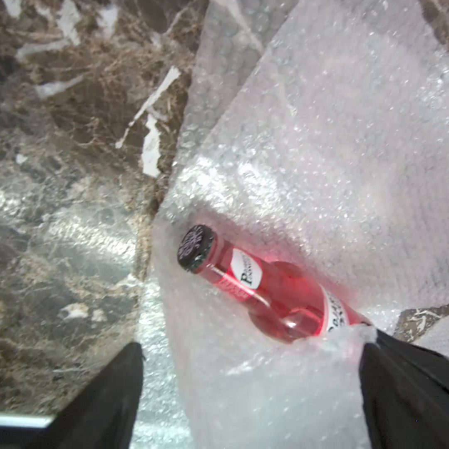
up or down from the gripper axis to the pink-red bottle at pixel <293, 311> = Down.
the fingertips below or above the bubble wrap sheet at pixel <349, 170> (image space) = Below.
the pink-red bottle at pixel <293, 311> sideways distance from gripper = Right by 0.03 m.
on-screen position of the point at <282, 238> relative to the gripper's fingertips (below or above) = Above.
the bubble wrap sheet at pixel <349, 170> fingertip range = 0.19 m.
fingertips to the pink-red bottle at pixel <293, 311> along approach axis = 0.08 m.
